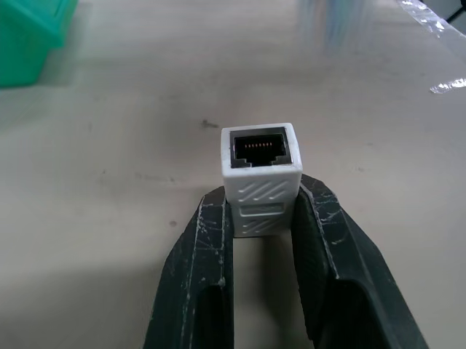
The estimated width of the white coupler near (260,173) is 0.020m.
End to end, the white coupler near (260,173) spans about 0.033m.
